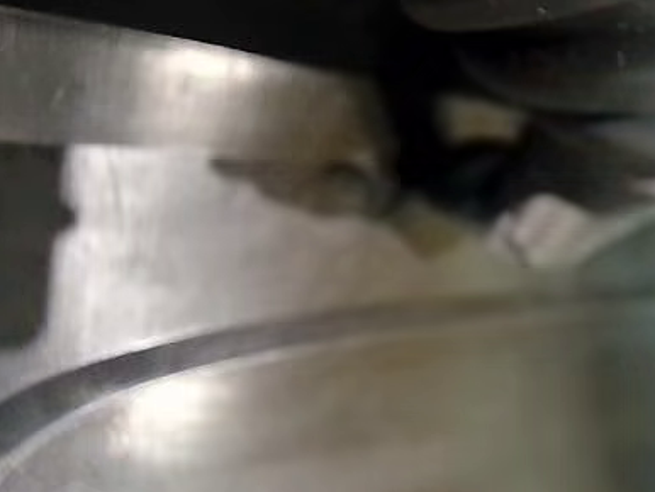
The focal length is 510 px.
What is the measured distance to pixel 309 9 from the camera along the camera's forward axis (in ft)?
0.255

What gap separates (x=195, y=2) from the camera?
0.070 metres

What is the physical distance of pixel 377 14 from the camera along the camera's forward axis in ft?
0.274

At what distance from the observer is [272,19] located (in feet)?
0.249

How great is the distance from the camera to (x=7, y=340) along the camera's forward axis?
75 millimetres
